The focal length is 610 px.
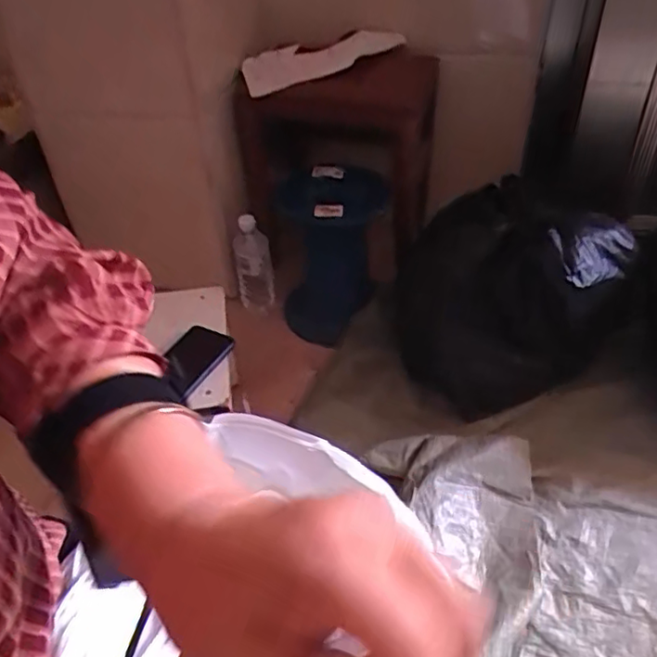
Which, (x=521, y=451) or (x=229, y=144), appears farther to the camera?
(x=229, y=144)

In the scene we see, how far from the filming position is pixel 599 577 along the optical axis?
834 mm

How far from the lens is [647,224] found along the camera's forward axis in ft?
3.781

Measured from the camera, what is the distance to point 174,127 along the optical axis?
98.6 centimetres

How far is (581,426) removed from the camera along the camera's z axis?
3.233 feet

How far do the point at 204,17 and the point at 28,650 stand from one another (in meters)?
0.811

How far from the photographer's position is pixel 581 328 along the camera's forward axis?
94.5cm

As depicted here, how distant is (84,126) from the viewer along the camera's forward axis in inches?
40.48

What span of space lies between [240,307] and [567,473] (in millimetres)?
669

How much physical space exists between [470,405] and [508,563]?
266 millimetres

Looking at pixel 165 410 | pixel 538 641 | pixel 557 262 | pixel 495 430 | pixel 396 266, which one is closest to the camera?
pixel 165 410

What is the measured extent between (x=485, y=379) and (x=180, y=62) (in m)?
0.686

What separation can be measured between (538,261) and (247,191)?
1.727 ft

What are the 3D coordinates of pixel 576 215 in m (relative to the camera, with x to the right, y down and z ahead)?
(0.367, -0.167, 0.898)

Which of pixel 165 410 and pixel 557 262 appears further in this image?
pixel 557 262

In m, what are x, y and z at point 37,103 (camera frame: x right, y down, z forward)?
(-0.491, -0.380, 1.025)

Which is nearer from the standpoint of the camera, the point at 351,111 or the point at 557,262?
the point at 557,262

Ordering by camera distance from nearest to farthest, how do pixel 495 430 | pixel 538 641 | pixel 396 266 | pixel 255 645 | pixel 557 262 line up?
1. pixel 255 645
2. pixel 538 641
3. pixel 557 262
4. pixel 495 430
5. pixel 396 266

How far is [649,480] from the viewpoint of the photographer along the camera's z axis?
94.1cm

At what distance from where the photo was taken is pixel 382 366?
1.081 metres

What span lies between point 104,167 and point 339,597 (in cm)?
102.6

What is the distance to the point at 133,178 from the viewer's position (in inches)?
41.63

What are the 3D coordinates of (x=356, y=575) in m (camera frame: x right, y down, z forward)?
(0.009, 0.075, 0.184)
